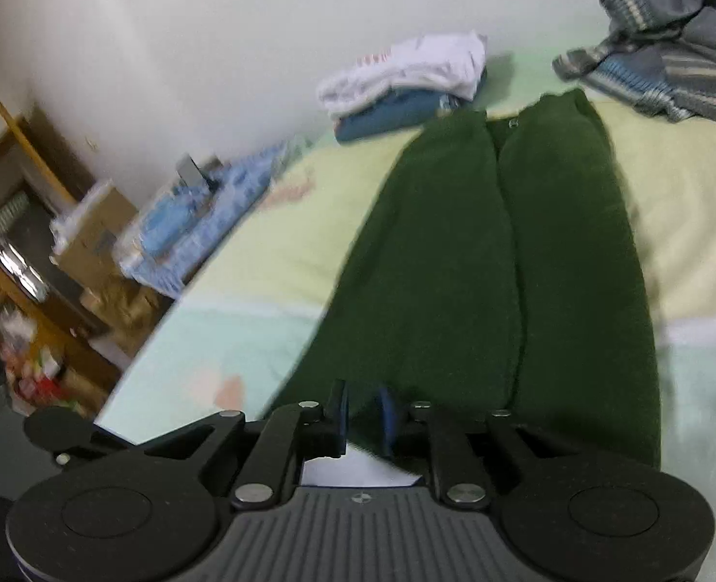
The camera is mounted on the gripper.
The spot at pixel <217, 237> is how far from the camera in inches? 24.2 inches
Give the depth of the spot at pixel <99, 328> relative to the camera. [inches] 109.7 inches
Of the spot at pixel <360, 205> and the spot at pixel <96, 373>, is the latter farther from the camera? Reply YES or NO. YES
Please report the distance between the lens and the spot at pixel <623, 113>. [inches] 10.1 inches
